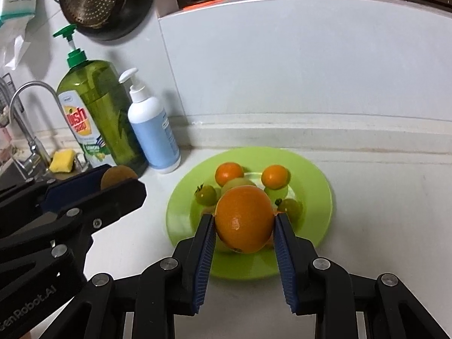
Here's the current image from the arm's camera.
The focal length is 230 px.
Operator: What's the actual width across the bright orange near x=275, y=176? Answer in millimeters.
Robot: 40 mm
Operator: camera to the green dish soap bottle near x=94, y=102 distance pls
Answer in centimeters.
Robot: 29.0 cm
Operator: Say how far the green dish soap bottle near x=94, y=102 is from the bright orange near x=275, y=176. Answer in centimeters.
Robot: 28.6 cm
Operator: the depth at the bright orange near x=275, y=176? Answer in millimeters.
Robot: 311 mm
